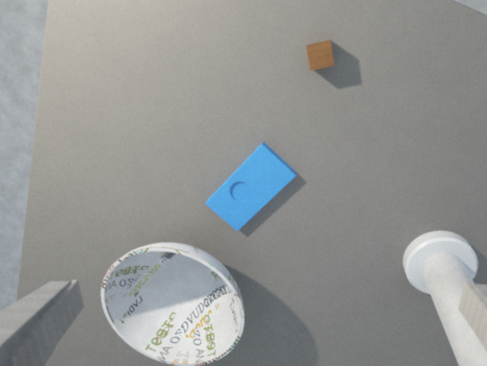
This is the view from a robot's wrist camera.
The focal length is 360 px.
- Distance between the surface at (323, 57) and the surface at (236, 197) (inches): 8.2
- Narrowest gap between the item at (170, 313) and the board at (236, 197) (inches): 1.8
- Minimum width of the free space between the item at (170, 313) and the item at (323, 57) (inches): 9.9
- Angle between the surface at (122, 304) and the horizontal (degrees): 63
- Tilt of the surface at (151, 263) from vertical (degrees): 46
